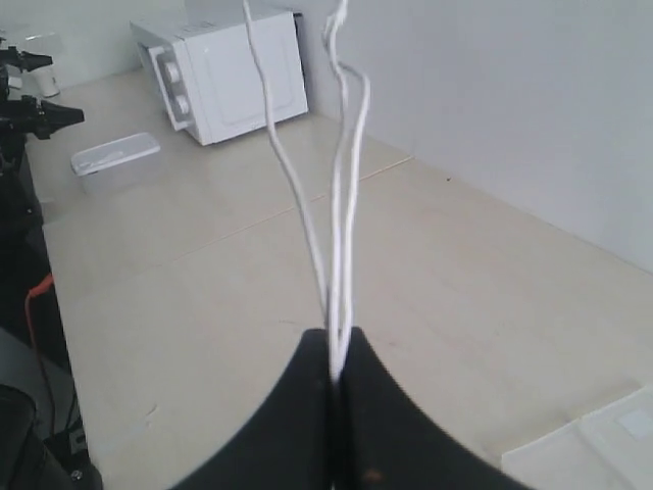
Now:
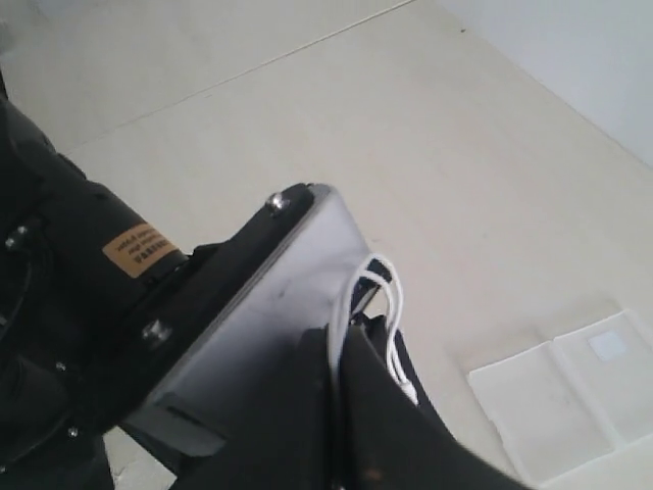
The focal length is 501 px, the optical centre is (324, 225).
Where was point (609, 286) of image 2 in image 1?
[626, 368]
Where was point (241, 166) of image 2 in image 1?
[260, 291]
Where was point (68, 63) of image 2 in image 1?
[107, 225]
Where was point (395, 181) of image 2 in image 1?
[404, 293]
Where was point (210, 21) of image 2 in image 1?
[232, 187]
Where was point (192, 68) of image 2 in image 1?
[216, 221]
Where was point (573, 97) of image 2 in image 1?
[554, 217]
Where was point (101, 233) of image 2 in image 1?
moved
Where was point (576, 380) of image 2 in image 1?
[614, 458]
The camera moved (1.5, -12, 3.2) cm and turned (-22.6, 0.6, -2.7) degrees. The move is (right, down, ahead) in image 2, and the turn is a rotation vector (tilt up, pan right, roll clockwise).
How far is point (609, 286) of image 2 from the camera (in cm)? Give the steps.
Same point in image 1: (626, 368)
Lens distortion: small
With the camera's turn undone = (626, 368) rotated by (22.6, -0.6, 2.7) degrees = (606, 180)
Parallax in y = 180 - 286 = -106 px
Pixels from centre = 180 - 225 = -45 px
Depth = (focal length * move down - pixels from centre * move ahead) / parallax = (501 * (-12) - (-45) * 3.2) / (-106) = (-6012 - (-144)) / (-106) = -5868 / (-106) = 55.4 cm
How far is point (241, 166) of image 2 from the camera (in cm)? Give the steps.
Same point in image 1: (260, 291)
Lens distortion: small
With the camera's turn undone = (260, 291) rotated by (22.6, -0.6, 2.7) degrees = (254, 86)
Parallax in y = 86 - 166 = -80 px
Pixels from centre = 86 - 225 = -139 px
Depth = (focal length * move down - pixels from centre * move ahead) / parallax = (501 * (-12) - (-139) * 3.2) / (-80) = (-6012 - (-444.8)) / (-80) = -5567.2 / (-80) = 69.6 cm
